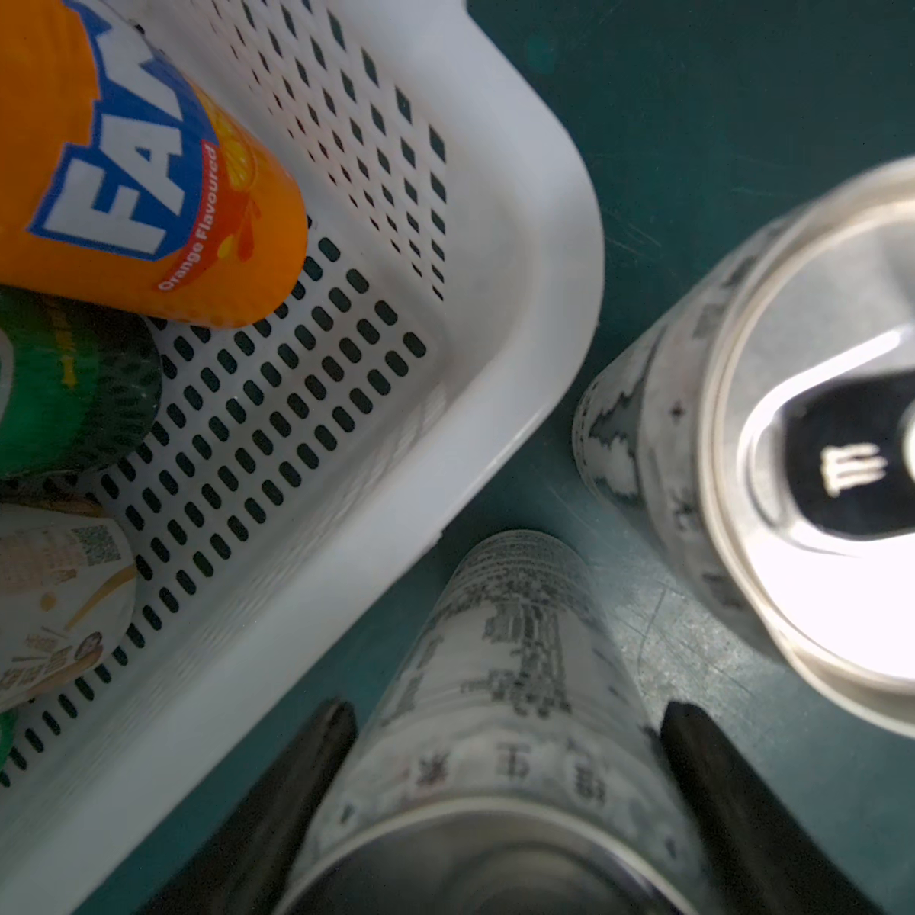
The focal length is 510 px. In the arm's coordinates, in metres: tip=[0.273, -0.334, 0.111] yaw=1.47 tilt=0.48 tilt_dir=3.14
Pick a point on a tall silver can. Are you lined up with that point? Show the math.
Tall silver can: at (499, 802)
Where the gripper would land: (523, 587)
Gap right in the picture ≈ 0.000 m
Gap up in the picture ≈ 0.015 m, after correcting for the viewing angle (in raw pixels, the point is below the landing spot)
Picture right, in the arm's axes = (cos(yaw), sin(yaw)) = (cos(1.47), sin(1.47)) = (0.101, 0.995)
Picture up, in the arm's axes = (-sin(yaw), cos(yaw)) = (-0.995, 0.101)
Move = gap right × picture right + gap up × picture up = 0.000 × (0.101, 0.995) + 0.015 × (-0.995, 0.101) = (-0.015, 0.002) m
Target = tip + move = (0.273, -0.334) + (-0.015, 0.002) = (0.258, -0.332) m
Length of the move = √((-0.015)² + 0.002²) = 0.015 m
Lined up (within 0.02 m)? 0.015 < 0.02, so yes
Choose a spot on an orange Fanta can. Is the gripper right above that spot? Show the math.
Orange Fanta can: at (7, 144)
Where the gripper would land: (523, 587)
Gap right in the picture ≈ -0.087 m
Gap up in the picture ≈ 0.100 m
Picture right, in the arm's axes = (cos(yaw), sin(yaw)) = (cos(1.47), sin(1.47)) = (0.101, 0.995)
Picture up, in the arm's axes = (-sin(yaw), cos(yaw)) = (-0.995, 0.101)
Move = gap right × picture right + gap up × picture up = -0.087 × (0.101, 0.995) + 0.100 × (-0.995, 0.101) = (-0.108, -0.076) m
Target = tip + move = (0.273, -0.334) + (-0.108, -0.076) = (0.165, -0.410) m
Length of the move = √((-0.108)² + (-0.076)²) = 0.132 m
Lined up (within 0.02 m)? 0.132 ≥ 0.02, so no
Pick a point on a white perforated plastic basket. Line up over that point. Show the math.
White perforated plastic basket: at (342, 417)
Where the gripper would land: (523, 587)
Gap right in the picture ≈ -0.070 m
Gap up in the picture ≈ 0.061 m
Picture right, in the arm's axes = (cos(yaw), sin(yaw)) = (cos(1.47), sin(1.47)) = (0.101, 0.995)
Picture up, in the arm's axes = (-sin(yaw), cos(yaw)) = (-0.995, 0.101)
Move = gap right × picture right + gap up × picture up = -0.070 × (0.101, 0.995) + 0.061 × (-0.995, 0.101) = (-0.068, -0.063) m
Target = tip + move = (0.273, -0.334) + (-0.068, -0.063) = (0.205, -0.397) m
Length of the move = √((-0.068)² + (-0.063)²) = 0.093 m
Lined up before the move (within 0.02 m)? 0.093 ≥ 0.02, so no
